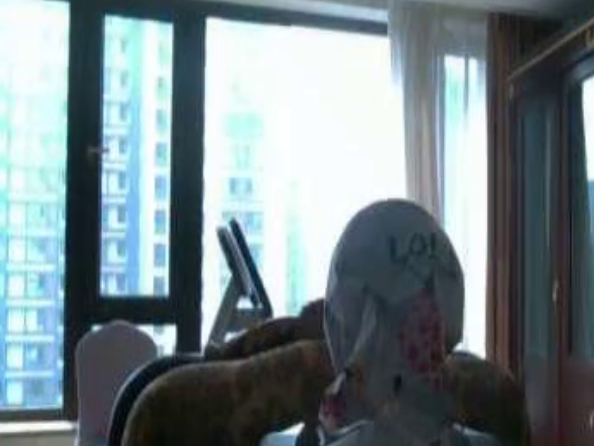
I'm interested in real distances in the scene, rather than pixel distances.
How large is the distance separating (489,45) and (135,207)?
198.2 cm

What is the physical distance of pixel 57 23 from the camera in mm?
2842

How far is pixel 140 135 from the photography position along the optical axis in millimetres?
2902

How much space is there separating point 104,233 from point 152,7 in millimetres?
876

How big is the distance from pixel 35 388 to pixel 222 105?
4.530ft

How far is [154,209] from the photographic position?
2.90 m

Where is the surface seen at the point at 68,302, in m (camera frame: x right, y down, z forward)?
(-1.100, 0.292, 2.804)

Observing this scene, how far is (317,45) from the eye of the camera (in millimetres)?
3039

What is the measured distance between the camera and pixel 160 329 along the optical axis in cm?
287.2

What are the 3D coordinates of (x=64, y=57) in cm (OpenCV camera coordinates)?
(-110.9, -59.2, 284.6)

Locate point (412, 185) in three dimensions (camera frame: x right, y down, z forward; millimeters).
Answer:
(637, -155, 3029)

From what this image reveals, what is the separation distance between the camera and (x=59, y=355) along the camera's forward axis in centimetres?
279.3

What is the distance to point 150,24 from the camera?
2917mm

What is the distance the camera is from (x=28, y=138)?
110.61 inches

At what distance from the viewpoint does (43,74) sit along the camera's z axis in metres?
2.83

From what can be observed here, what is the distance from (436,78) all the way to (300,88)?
728 millimetres

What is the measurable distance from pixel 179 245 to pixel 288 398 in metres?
1.86

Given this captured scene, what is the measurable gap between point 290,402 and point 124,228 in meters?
1.95
